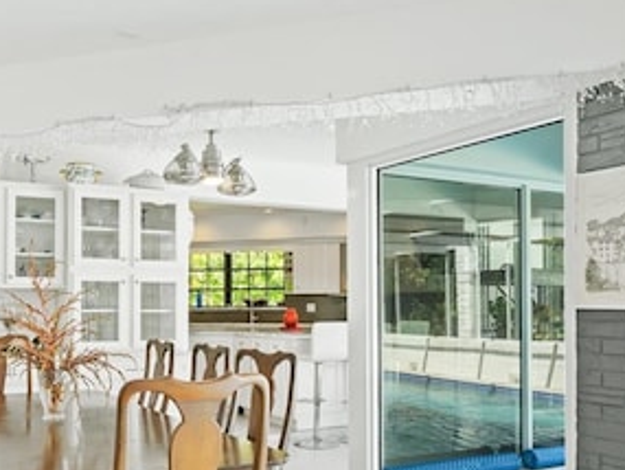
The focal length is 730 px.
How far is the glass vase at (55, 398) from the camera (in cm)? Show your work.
Edges: (56, 370), (56, 421)
Real size ≈ 21.7 cm
Size in the image = 421 − 370 = 51 px
Distance = focal length × real size / size in the image = 730 × 21.7 / 51 = 310.6 cm
